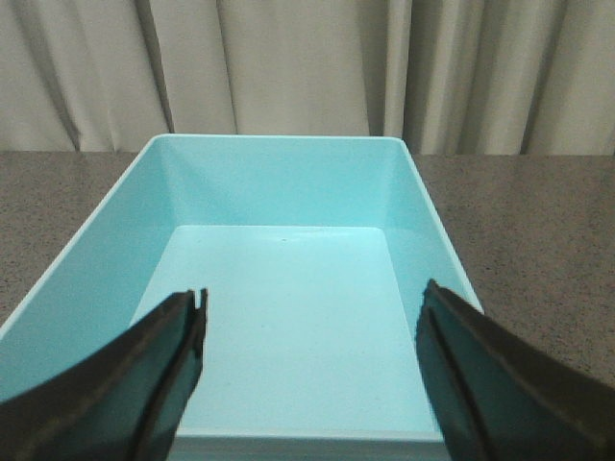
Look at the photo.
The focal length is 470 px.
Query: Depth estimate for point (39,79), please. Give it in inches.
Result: 23.7 inches
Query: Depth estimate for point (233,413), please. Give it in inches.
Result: 12.0 inches
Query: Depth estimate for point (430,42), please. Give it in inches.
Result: 24.5 inches
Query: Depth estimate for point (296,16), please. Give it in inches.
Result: 22.6 inches
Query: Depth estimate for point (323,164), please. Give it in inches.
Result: 17.9 inches
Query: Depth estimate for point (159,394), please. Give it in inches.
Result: 3.6 inches
